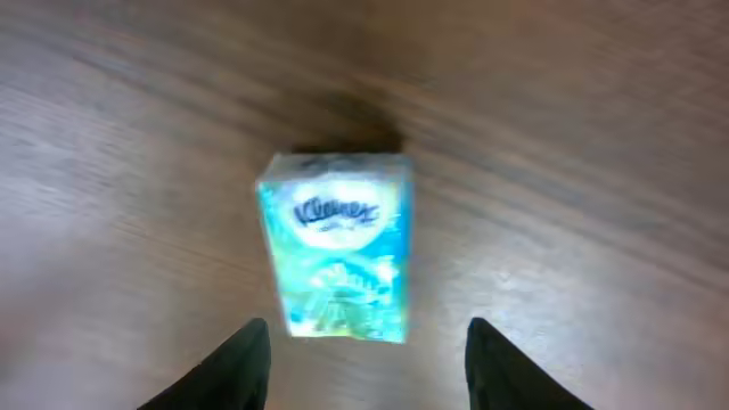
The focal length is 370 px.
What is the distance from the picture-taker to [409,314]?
0.603 feet

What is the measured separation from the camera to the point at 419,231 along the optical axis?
161 millimetres

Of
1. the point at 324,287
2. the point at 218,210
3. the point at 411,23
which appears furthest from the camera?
the point at 218,210

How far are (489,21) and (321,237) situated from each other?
3.69 inches

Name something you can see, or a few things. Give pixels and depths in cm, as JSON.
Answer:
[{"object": "small teal Kleenex tissue pack", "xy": [336, 247], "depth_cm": 13.8}]

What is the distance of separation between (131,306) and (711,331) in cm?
29.2

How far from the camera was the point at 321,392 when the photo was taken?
222 millimetres

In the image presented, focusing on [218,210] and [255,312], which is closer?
[218,210]

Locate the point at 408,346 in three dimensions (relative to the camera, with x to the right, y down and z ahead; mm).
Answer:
(25, 75, 194)

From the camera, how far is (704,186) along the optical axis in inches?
5.30

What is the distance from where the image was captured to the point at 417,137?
0.14m

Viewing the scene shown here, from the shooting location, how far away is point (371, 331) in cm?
15.6

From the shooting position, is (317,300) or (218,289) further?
(218,289)

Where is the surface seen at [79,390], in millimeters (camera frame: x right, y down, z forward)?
(-202, 134, 263)

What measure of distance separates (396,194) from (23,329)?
0.27 meters

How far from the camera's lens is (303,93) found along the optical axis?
5.58 inches

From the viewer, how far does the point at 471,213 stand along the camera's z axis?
154mm

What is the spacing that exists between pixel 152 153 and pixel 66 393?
0.23m
